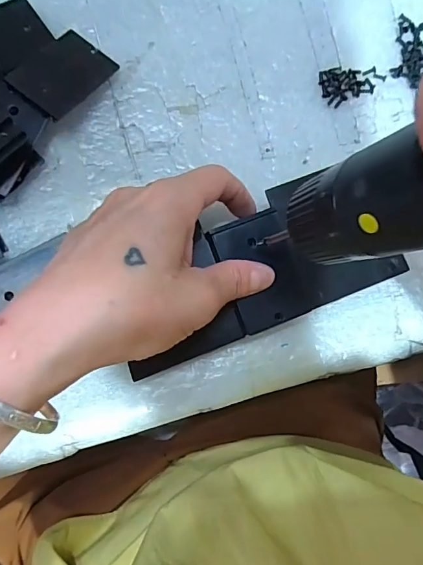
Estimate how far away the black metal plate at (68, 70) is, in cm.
24.3
